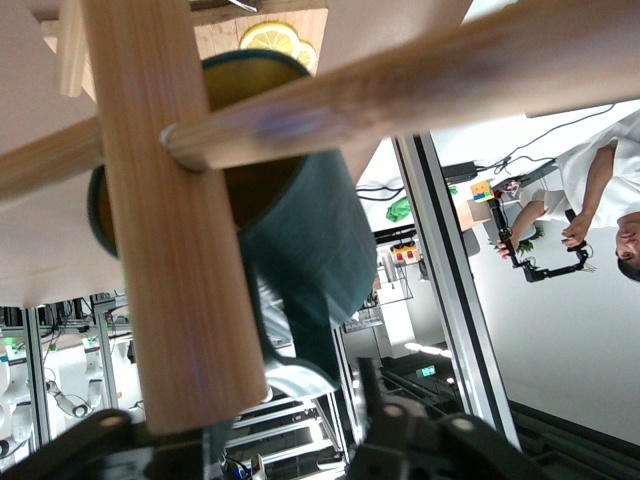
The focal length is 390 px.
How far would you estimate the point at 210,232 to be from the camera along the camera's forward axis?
0.265ft

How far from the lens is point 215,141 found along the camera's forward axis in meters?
0.076

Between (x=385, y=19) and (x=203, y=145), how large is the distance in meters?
0.394

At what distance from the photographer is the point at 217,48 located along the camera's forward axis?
367mm

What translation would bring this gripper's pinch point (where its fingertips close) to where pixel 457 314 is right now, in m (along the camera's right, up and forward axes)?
(0.173, -0.023, 0.304)

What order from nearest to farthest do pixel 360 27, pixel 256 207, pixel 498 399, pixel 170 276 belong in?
pixel 170 276 < pixel 256 207 < pixel 360 27 < pixel 498 399

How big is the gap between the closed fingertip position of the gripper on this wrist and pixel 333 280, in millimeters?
59

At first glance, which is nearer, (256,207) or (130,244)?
(130,244)

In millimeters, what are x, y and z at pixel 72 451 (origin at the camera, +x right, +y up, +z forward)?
(-62, -51, 94)

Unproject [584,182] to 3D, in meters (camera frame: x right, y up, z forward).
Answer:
(1.060, 0.251, 1.558)

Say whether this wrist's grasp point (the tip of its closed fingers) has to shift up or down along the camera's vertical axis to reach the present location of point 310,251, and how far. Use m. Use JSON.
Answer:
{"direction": "up", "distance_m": 0.060}

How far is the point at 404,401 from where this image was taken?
12.6 centimetres

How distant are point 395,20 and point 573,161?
1548mm

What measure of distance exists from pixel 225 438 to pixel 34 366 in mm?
2083

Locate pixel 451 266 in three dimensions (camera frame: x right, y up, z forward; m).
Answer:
(0.158, -0.027, 0.478)

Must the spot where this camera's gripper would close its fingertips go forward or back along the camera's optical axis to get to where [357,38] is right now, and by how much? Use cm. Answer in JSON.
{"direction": "forward", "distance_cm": 24.9}

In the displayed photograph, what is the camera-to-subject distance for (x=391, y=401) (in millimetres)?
124

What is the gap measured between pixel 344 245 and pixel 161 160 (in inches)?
2.68

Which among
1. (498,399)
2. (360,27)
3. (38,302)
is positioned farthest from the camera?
(38,302)

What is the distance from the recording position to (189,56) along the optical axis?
0.090m

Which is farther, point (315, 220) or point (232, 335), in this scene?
point (315, 220)

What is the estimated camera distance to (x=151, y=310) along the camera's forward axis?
0.075 m

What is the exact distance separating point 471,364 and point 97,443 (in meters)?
0.439

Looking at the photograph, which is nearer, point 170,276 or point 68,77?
point 170,276

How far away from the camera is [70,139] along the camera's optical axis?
84 mm

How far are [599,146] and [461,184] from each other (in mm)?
691

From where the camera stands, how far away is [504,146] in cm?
98.0
